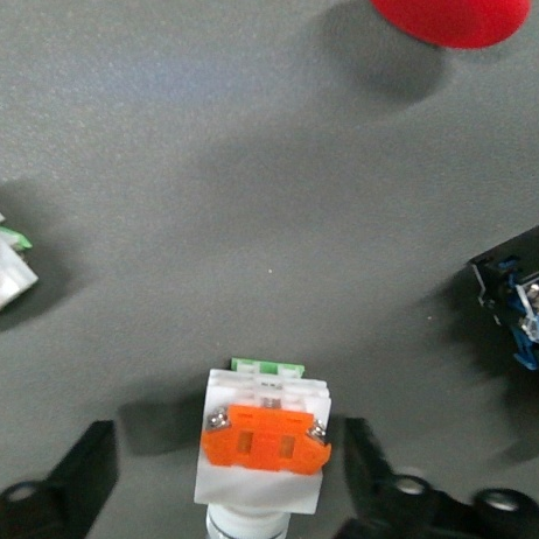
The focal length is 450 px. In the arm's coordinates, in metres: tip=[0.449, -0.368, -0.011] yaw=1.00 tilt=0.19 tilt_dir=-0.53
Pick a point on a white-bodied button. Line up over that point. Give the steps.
White-bodied button: at (263, 449)
Where the gripper would land: (231, 454)
Offset right in the image ≈ 0.011 m
Offset up in the image ≈ 0.024 m
Image right, in the arm's axes = (cos(yaw), sin(yaw)) = (cos(1.00), sin(1.00)) = (0.540, 0.841)
Image up, in the arm's axes = (-sin(yaw), cos(yaw)) = (-0.841, 0.540)
Move = offset right * image right + offset up * image up = 0.011 * (0.540, 0.841) + 0.024 * (-0.841, 0.540) = (-0.014, 0.022) m
Target = tip + move = (0.449, -0.368) + (-0.014, 0.022) = (0.435, -0.346) m
Length of the move = sqrt((-0.014)^2 + 0.022^2) = 0.026 m
Lined up before the move (within 0.02 m)? 0.026 >= 0.02, so no
